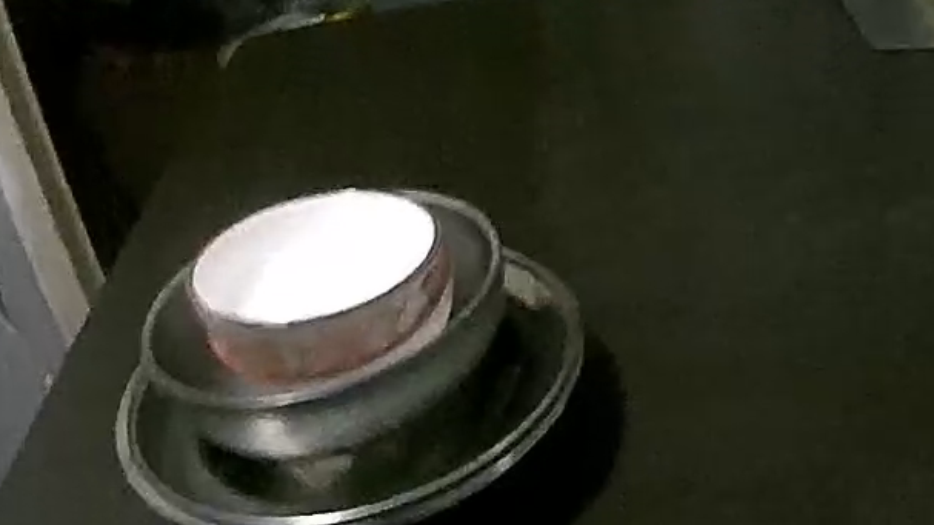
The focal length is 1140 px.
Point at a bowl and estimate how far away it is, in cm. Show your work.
Location: (306, 290)
Opposite edges: (198, 317), (443, 256)
Size in pixels = sqrt((443 - 198)^2 + (317 - 256)^2) = 252 px
Physical size: about 8.0 cm
Depth = focal length * physical size / size in pixels = 1140 * 8.0 / 252 = 36.2 cm
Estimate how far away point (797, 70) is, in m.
0.597
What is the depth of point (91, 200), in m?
1.264
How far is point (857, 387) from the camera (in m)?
0.381
